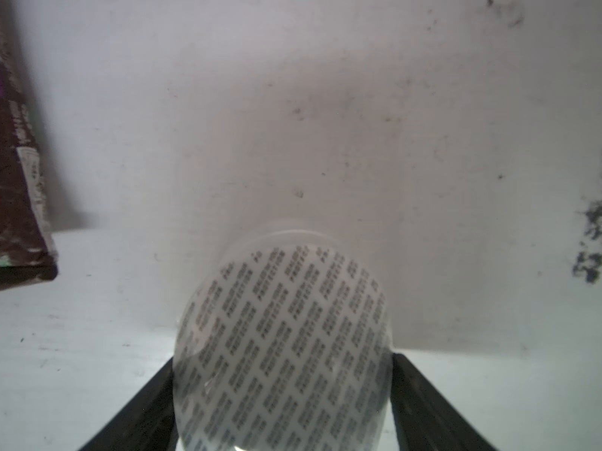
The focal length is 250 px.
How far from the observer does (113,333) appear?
104 millimetres

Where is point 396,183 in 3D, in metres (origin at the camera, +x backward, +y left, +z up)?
(-0.098, -0.036, 0.015)

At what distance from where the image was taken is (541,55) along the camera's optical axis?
93 mm

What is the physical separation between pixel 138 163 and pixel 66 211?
1.39 inches

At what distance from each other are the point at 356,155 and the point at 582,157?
83mm

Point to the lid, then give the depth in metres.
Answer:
(285, 351), 0.073 metres

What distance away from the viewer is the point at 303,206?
99 mm

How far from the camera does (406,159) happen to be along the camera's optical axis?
97 mm

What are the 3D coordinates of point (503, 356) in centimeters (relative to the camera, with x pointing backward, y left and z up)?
(-10.9, -8.3, -5.0)

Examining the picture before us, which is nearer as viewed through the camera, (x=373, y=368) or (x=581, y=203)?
(x=373, y=368)

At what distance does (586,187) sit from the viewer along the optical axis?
10.0cm

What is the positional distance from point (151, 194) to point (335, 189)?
7.2cm

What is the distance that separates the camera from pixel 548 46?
0.304 feet

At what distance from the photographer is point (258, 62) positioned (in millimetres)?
91

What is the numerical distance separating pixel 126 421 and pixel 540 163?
154 mm

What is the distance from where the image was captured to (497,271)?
104 mm
